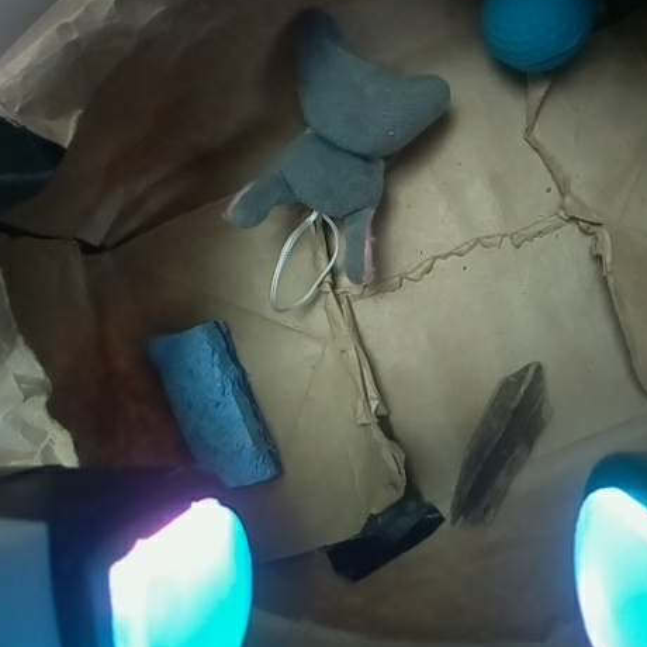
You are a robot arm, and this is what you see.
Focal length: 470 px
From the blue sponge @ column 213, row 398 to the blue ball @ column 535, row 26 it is 17.9 cm.
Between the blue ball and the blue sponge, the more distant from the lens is the blue sponge.
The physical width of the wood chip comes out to 2.5 cm.
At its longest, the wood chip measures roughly 7.4 cm.
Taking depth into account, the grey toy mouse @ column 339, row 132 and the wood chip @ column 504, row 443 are 13.5 cm apart.
